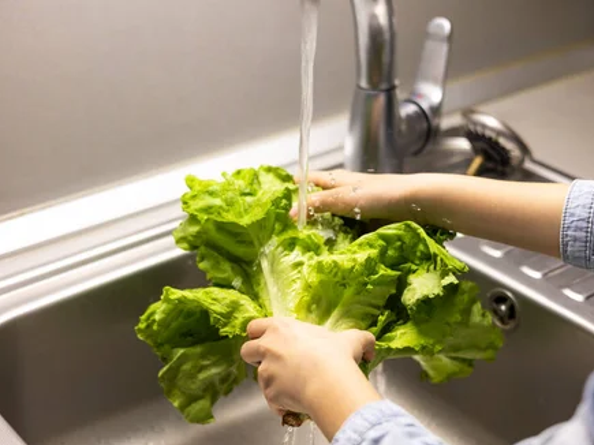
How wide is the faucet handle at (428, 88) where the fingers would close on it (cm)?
~2.5 centimeters

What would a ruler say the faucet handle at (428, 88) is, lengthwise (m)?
~0.121 meters

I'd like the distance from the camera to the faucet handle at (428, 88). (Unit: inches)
~50.4 inches

